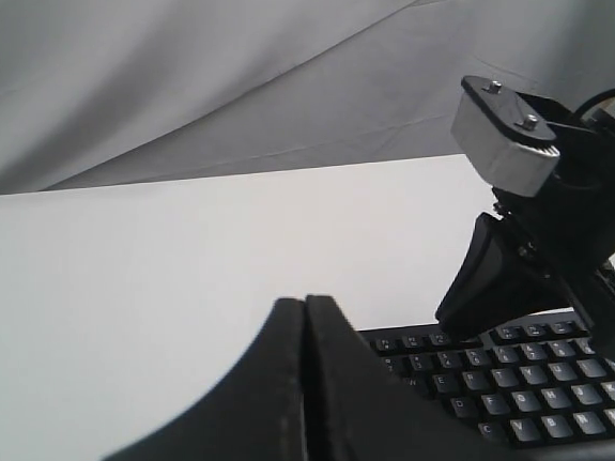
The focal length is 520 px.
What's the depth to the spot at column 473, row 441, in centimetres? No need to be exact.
5
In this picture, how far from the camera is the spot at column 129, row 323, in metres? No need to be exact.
0.42
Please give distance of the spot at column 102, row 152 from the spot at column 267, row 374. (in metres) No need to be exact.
0.97
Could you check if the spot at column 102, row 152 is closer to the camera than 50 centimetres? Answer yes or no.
No
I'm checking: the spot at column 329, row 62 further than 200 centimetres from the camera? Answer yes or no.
No
